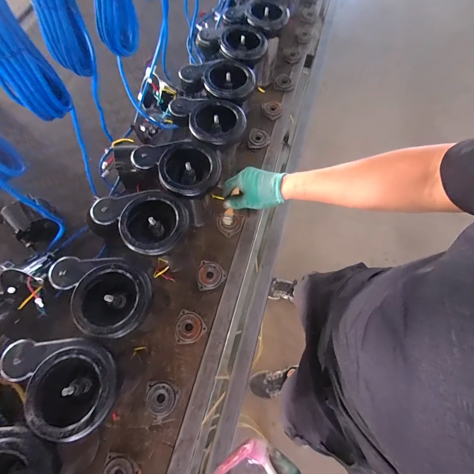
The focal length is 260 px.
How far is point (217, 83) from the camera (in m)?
0.579
